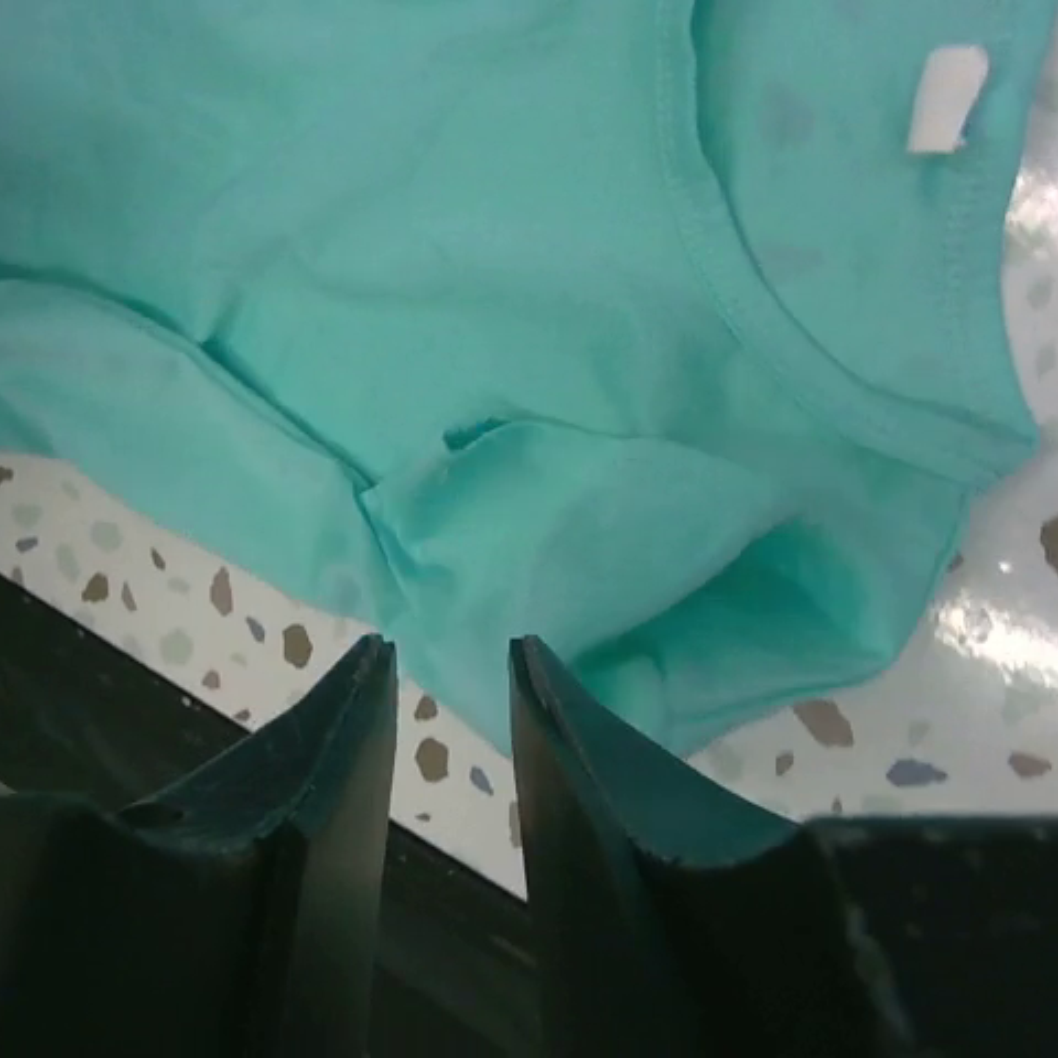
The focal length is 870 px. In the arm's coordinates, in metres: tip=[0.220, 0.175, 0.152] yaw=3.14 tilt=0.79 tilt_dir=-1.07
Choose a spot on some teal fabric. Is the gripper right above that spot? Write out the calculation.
Teal fabric: at (565, 320)
Going straight down, the gripper lands at: (638, 525)
Error right in the image ≈ -0.029 m
Error up in the image ≈ 0.061 m
Image right, in the arm's axes = (cos(yaw), sin(yaw)) = (cos(3.14), sin(3.14)) = (-1.000, 0.002)
Image up, in the arm's axes = (-sin(yaw), cos(yaw)) = (-0.002, -1.000)
Move = error right * image right + error up * image up = -0.029 * (-1.000, 0.002) + 0.061 * (-0.002, -1.000) = (0.029, -0.061) m
Goal = tip + move = (0.220, 0.175) + (0.029, -0.061) = (0.249, 0.114) m
Distance to move = sqrt(0.029^2 + (-0.061)^2) = 0.068 m
Lined up (within 0.02 m)? 0.068 >= 0.02, so no
